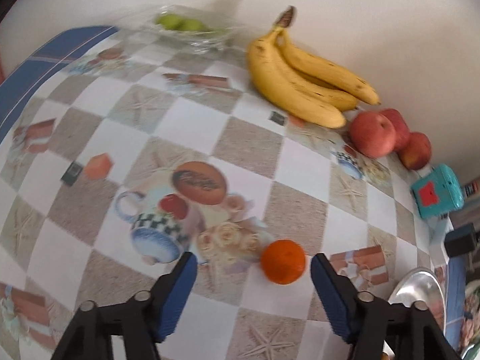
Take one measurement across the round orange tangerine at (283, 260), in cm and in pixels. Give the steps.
Actual span ~ 3.6 cm
Endpoints: (283, 239), (283, 285)
Span in the image = 285 - 239 = 46 px
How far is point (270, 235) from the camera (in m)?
0.181
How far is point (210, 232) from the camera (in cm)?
16.7
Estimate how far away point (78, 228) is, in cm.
12.9
